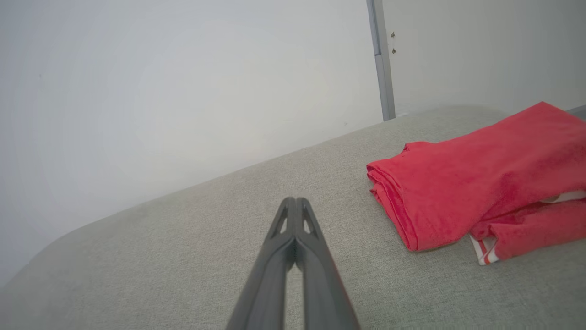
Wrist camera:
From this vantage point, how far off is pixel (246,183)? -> 15.5 inches
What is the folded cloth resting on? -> The folded cloth is on a grey, textured surface.
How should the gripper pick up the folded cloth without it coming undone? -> Pinch through all the layers at a folded edge and lift it slowly.
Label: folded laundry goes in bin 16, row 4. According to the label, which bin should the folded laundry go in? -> The folded laundry should go in bin 16.
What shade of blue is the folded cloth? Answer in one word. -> Red.
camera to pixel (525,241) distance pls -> 6.4 inches
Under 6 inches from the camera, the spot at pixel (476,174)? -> no
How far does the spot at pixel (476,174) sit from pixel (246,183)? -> 12.4 inches
